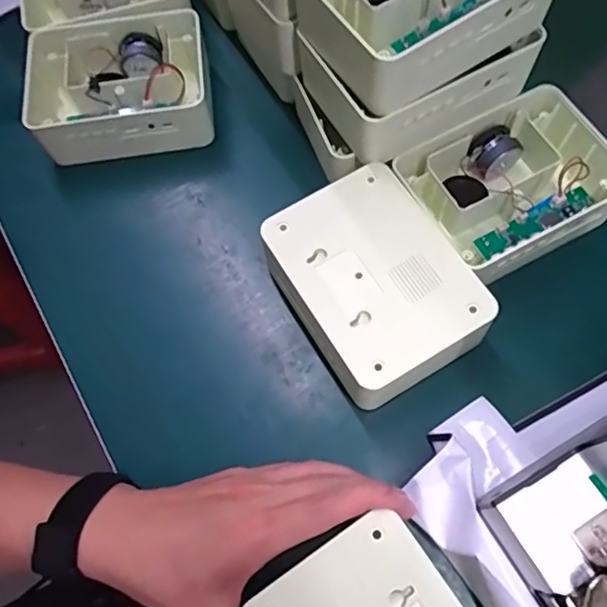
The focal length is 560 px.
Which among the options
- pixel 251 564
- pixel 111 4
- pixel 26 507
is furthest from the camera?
pixel 111 4

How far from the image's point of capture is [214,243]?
0.44 metres

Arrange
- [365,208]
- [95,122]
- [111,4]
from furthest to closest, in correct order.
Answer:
1. [111,4]
2. [95,122]
3. [365,208]

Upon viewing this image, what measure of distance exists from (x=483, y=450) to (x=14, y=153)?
0.45 m

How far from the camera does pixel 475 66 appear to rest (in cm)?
36.8

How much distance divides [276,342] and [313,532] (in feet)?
0.47

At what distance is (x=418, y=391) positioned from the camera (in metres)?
0.38

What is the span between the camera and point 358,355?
341 mm

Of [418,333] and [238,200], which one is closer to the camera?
[418,333]

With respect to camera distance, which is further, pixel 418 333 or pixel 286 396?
pixel 286 396

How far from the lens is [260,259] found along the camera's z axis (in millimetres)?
427

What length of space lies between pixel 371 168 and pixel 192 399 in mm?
208

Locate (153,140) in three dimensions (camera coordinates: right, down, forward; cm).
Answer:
(-12.3, -13.3, 46.2)

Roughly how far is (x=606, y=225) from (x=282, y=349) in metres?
0.26

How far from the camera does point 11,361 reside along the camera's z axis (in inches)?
41.33

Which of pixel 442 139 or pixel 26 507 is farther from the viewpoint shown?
pixel 442 139

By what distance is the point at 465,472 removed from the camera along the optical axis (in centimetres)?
32.7

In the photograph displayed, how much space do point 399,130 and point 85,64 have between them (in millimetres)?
286

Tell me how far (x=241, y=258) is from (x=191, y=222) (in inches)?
2.14

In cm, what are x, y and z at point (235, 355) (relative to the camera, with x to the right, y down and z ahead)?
(-4.9, 3.8, 40.4)

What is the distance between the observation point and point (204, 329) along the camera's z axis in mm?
416

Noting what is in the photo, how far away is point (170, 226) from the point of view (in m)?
0.45

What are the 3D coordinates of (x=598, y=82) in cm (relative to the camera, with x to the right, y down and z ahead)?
(25.0, -18.7, 47.7)
